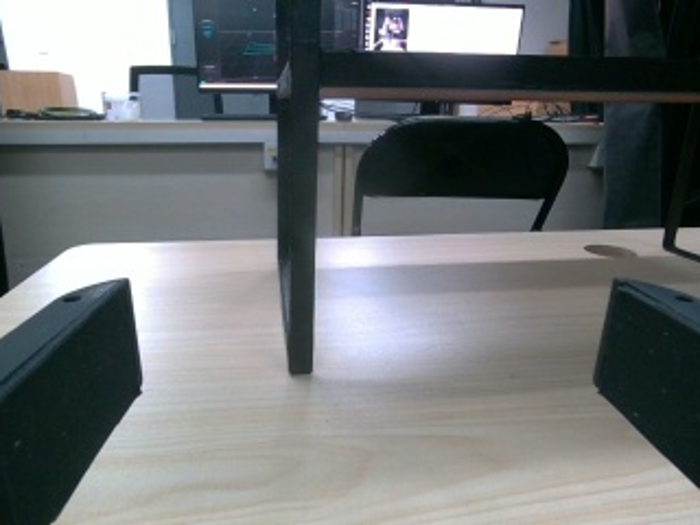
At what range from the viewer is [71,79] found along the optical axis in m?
3.348

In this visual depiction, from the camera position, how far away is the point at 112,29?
11.119 feet

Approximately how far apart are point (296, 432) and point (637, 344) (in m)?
0.180

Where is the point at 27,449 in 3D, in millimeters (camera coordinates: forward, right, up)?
(67, -48, -28)

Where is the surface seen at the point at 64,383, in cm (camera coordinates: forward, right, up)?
(7.7, -4.9, -2.1)

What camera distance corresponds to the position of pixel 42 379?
0.235 feet

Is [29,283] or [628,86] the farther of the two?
[29,283]

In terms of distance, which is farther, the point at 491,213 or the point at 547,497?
the point at 491,213

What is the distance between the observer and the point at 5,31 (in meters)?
3.403

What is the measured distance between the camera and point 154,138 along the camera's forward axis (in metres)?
1.382

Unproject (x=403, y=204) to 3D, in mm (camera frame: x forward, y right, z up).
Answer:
(1509, 165, 181)

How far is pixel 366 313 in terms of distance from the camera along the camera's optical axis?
1.236ft

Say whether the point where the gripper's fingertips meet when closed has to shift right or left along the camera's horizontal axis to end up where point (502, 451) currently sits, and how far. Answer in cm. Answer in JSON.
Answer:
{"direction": "right", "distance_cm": 6.8}

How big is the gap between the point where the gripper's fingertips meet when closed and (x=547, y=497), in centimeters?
14.4

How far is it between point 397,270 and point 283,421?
0.866 feet

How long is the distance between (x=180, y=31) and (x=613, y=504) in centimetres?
361.0

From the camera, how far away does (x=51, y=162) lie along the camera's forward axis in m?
1.331

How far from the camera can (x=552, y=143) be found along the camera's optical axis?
936mm

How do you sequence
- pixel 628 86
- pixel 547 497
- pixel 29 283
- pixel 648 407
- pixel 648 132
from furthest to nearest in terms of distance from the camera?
pixel 648 132 → pixel 29 283 → pixel 628 86 → pixel 547 497 → pixel 648 407

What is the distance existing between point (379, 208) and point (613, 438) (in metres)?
1.291

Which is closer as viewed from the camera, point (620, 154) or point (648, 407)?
point (648, 407)

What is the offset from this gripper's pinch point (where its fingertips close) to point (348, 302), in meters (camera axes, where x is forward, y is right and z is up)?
(0.285, -0.004, -0.026)

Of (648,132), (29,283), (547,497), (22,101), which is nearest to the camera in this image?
(547,497)

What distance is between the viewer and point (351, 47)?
179.2 cm

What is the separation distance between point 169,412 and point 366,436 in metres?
0.105

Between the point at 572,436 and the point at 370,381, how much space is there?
0.350ft

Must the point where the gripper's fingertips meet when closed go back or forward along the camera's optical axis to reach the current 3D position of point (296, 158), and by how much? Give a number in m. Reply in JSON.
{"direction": "forward", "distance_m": 0.129}
